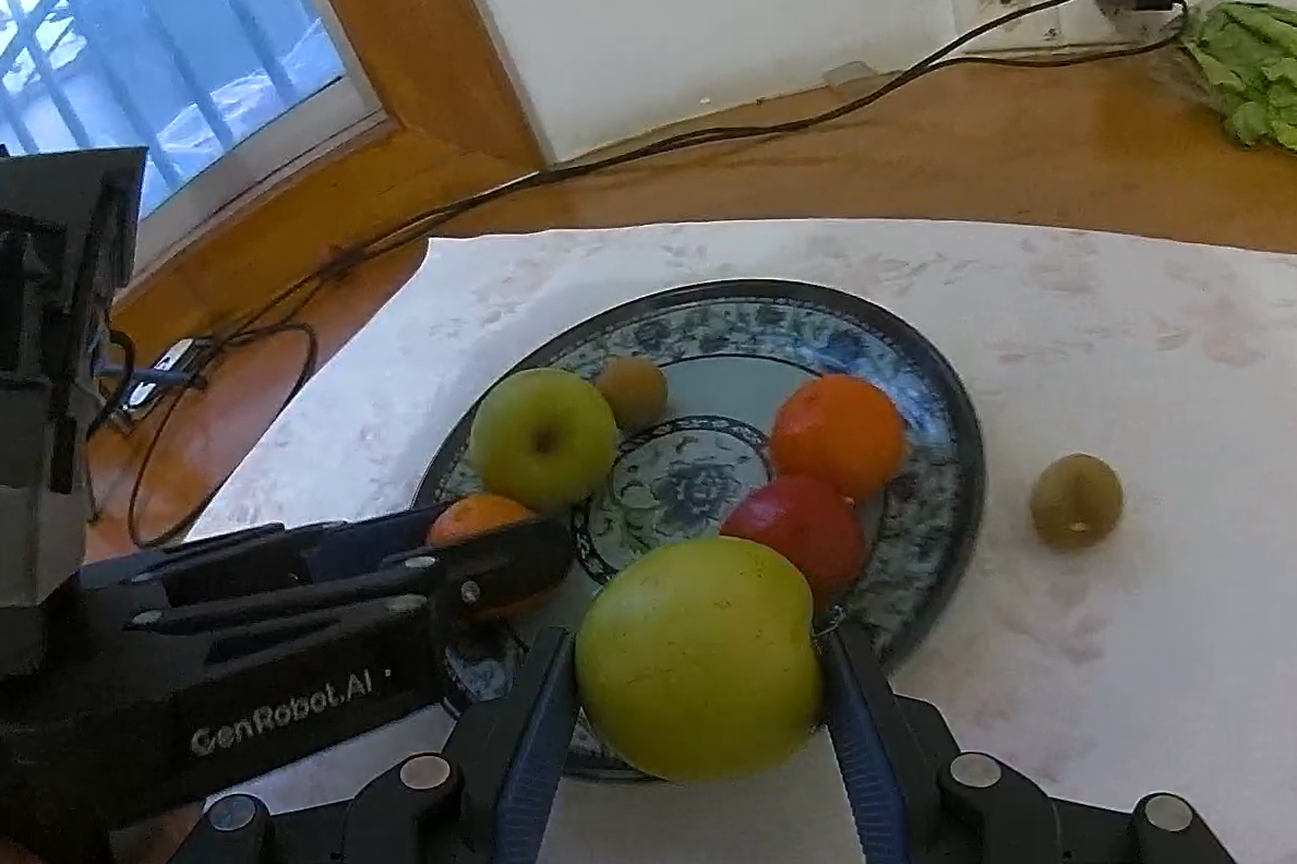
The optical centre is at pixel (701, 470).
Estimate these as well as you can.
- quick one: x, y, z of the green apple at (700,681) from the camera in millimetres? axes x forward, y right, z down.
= (100, -1, 32)
